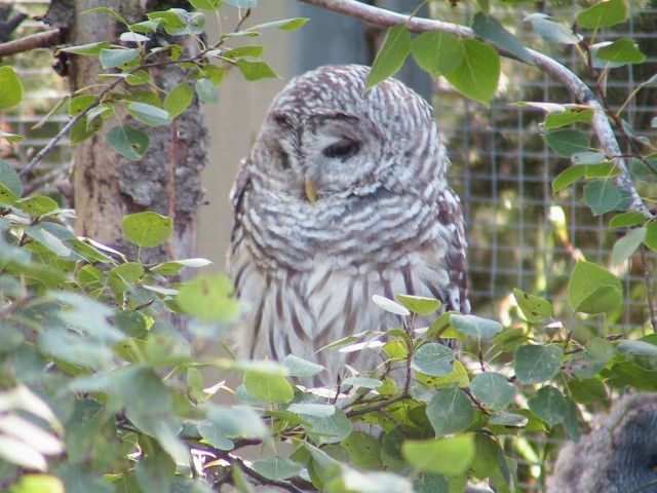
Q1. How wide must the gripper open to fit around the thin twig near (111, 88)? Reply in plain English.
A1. Close to 0.3 cm.

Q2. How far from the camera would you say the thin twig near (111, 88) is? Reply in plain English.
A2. The thin twig near (111, 88) sits about 96.8 cm away.

